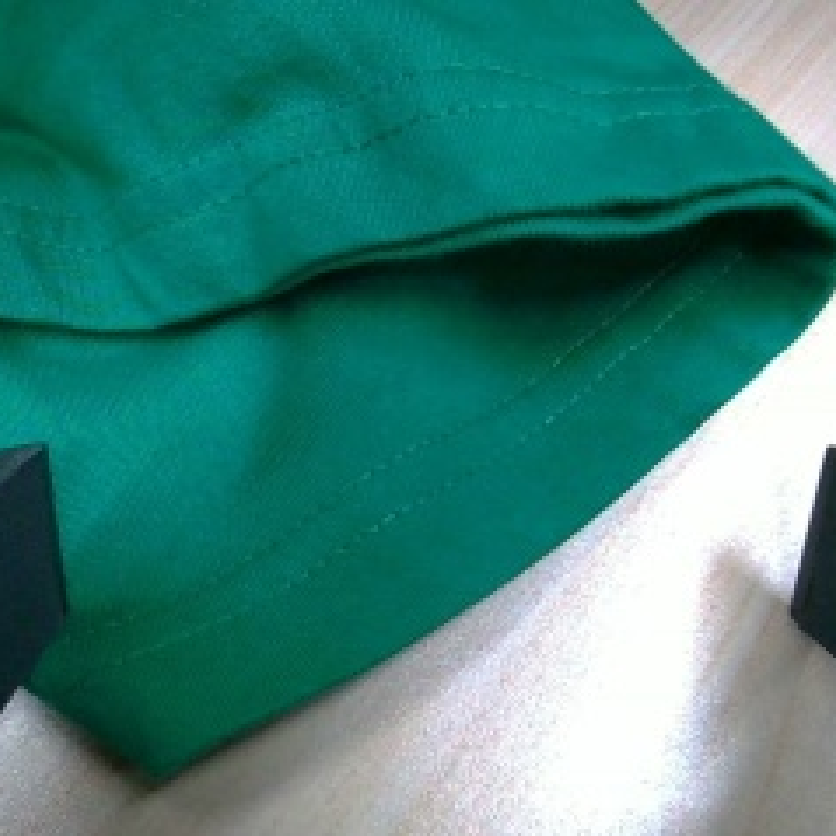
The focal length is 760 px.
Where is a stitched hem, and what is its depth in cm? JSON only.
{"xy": [390, 508], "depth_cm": 9.2}
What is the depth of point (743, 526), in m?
0.102
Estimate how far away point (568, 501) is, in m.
0.100
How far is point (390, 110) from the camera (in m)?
0.097
